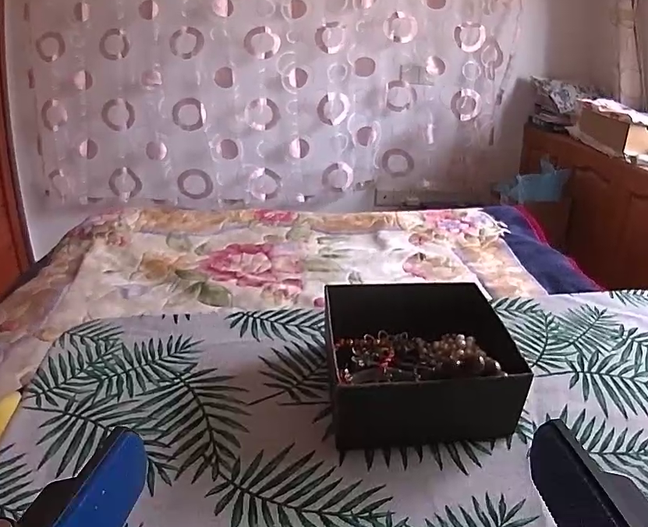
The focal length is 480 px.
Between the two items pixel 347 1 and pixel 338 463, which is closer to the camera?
pixel 338 463

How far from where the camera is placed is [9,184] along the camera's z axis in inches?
43.60

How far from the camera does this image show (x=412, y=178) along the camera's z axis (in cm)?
224.9

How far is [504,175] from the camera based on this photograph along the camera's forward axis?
229.3 cm

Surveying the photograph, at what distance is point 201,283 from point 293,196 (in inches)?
46.98

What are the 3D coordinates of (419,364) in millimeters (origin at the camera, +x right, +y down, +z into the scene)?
(73, 77, 357)

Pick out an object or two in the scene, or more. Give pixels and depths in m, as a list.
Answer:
- floral blanket (263, 254): 1.298 m
- black open box (430, 402): 0.283 m

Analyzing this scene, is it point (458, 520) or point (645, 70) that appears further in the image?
point (645, 70)

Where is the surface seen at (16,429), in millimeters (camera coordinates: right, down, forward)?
(-236, 122, 295)

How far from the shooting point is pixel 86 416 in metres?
0.32

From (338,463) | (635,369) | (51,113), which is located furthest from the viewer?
(51,113)

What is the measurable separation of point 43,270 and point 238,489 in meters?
1.12

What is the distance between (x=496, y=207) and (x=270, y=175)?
1049mm

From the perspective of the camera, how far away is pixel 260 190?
2200 millimetres

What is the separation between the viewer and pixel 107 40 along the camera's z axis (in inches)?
70.84

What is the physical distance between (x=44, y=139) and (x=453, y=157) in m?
1.95

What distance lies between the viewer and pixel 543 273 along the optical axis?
1.19 m

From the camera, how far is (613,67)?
6.036ft
